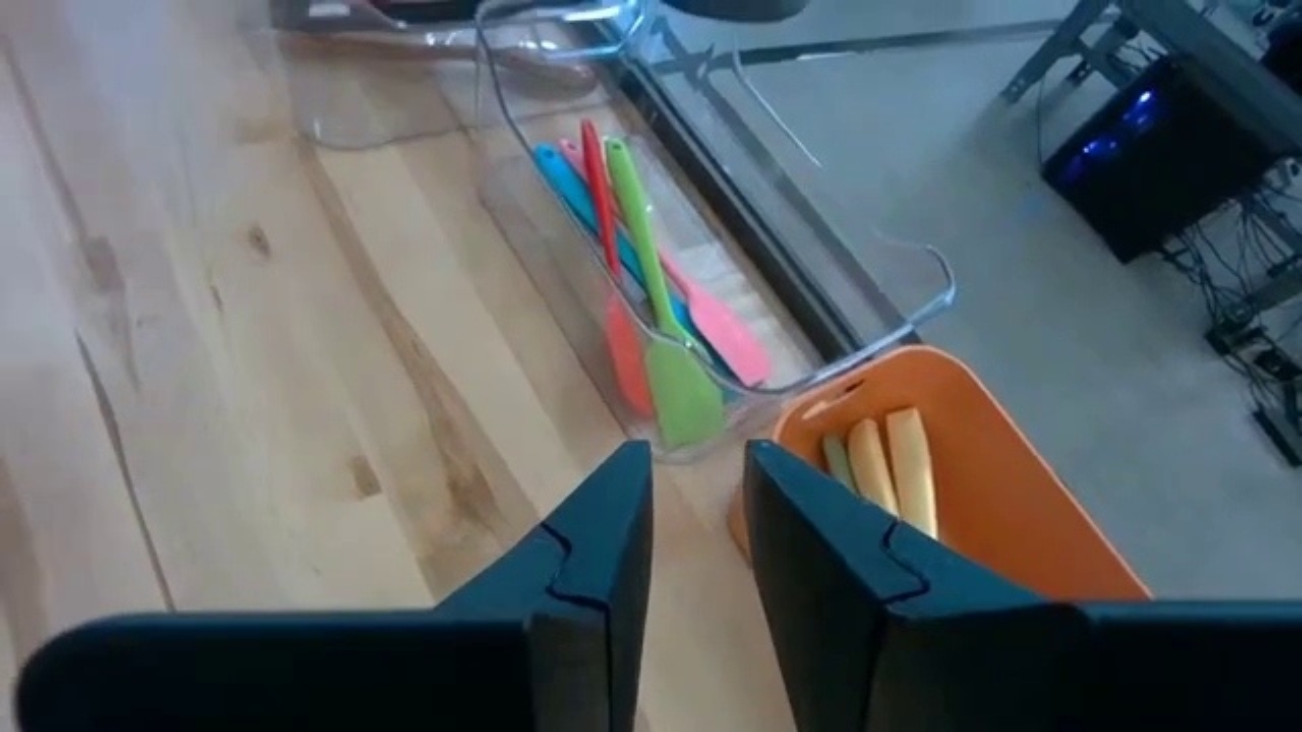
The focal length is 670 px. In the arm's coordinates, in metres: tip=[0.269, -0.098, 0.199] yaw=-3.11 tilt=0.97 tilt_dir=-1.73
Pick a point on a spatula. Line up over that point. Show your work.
Spatula: at (684, 393)
Going straight down, the gripper lands at: (535, 668)
Gap right in the picture ≈ 0.068 m
Gap up in the picture ≈ 0.142 m
Picture right, in the arm's axes = (cos(yaw), sin(yaw)) = (cos(-3.11), sin(-3.11)) = (-1.000, -0.032)
Picture up, in the arm's axes = (-sin(yaw), cos(yaw)) = (0.032, -1.000)
Move = gap right × picture right + gap up × picture up = 0.068 × (-1.000, -0.032) + 0.142 × (0.032, -1.000) = (-0.063, -0.144) m
Goal = tip + move = (0.269, -0.098) + (-0.063, -0.144) = (0.206, -0.242) m
Distance to move = √((-0.063)² + (-0.144)²) = 0.157 m
Lined up before moving (within 0.02 m)? 0.157 ≥ 0.02, so no
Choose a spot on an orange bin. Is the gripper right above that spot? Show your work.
Orange bin: at (1020, 527)
Going straight down, the gripper lands at: (535, 668)
Gap right in the picture ≈ 0.241 m
Gap up in the picture ≈ 0.071 m
Picture right, in the arm's axes = (cos(yaw), sin(yaw)) = (cos(-3.11), sin(-3.11)) = (-1.000, -0.032)
Picture up, in the arm's axes = (-sin(yaw), cos(yaw)) = (0.032, -1.000)
Move = gap right × picture right + gap up × picture up = 0.241 × (-1.000, -0.032) + 0.071 × (0.032, -1.000) = (-0.239, -0.079) m
Goal = tip + move = (0.269, -0.098) + (-0.239, -0.079) = (0.030, -0.177) m
Distance to move = √((-0.239)² + (-0.079)²) = 0.252 m
Lined up (within 0.02 m)? 0.252 ≥ 0.02, so no
